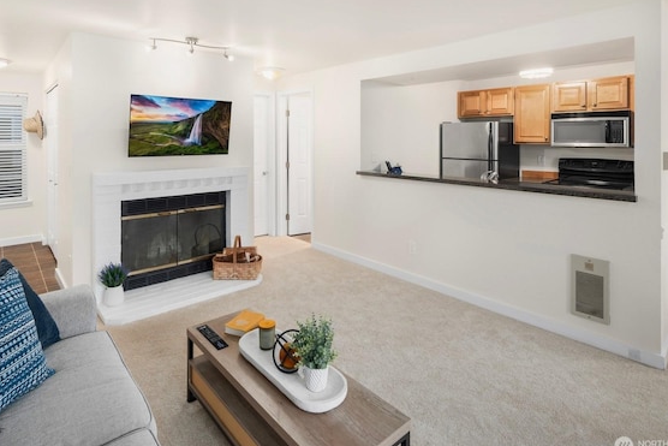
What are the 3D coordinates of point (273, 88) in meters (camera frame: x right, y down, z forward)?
(-0.93, -2.05, 6.19)

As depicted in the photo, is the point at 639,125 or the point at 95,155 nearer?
the point at 639,125

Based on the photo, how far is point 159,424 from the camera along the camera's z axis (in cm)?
219

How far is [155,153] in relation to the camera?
12.7 ft

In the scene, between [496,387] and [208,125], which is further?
[208,125]

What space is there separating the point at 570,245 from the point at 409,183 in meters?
1.73

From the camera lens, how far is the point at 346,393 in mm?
1715

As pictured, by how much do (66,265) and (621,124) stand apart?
581cm

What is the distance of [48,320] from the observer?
79.3 inches

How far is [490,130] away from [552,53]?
4.38ft

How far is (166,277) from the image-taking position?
4214 mm

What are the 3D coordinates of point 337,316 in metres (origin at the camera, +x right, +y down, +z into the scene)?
(0.02, 0.81, 3.59)

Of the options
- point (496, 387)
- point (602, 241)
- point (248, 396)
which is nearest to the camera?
point (248, 396)

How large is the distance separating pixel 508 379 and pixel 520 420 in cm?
42

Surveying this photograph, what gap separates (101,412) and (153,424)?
20 centimetres

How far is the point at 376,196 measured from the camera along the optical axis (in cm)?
490

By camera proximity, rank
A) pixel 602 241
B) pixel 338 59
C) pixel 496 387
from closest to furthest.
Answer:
pixel 496 387, pixel 602 241, pixel 338 59

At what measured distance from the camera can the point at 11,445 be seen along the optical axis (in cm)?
138

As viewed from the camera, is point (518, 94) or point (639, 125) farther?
point (518, 94)

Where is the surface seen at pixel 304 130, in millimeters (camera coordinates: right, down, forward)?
(-478, -1486, 6554)

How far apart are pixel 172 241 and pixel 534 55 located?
3774 millimetres

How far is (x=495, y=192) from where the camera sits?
146 inches

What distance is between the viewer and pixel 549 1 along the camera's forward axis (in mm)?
2749
